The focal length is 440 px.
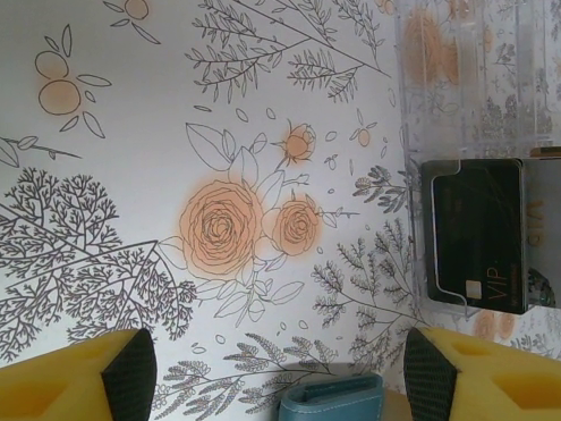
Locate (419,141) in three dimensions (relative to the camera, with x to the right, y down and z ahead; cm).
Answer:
(8.5, -4.2, 27.0)

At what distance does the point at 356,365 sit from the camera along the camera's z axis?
24.8 cm

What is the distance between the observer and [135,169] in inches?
6.16

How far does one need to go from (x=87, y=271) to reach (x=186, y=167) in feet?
0.169

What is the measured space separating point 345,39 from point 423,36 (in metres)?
0.071

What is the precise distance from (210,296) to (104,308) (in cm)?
4.3

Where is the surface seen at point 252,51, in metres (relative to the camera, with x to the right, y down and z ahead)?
(-0.012, -0.068, 0.184)

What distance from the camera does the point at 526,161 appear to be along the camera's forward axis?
0.248 metres

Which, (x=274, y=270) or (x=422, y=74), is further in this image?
(x=422, y=74)

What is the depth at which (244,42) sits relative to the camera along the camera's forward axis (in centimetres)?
18.1

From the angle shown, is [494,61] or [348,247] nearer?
[348,247]

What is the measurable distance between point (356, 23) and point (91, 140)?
15.0cm

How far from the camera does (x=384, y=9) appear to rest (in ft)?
0.786

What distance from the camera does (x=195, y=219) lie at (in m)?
0.174

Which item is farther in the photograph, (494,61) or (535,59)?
(535,59)

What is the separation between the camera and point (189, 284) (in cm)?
17.5

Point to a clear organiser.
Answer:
(504, 39)

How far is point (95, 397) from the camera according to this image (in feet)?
0.220
